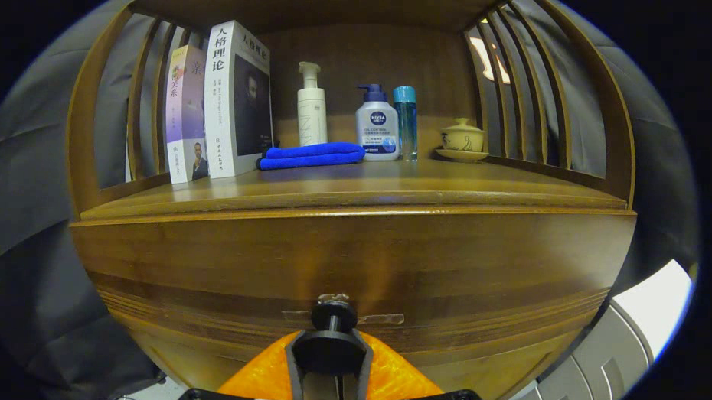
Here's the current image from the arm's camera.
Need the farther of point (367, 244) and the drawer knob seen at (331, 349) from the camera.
point (367, 244)

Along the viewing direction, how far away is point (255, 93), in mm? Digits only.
320

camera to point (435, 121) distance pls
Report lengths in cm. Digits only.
45.1

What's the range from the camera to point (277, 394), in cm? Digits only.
6.3

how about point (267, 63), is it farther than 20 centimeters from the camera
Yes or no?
Yes

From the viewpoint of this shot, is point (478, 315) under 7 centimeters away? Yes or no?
No

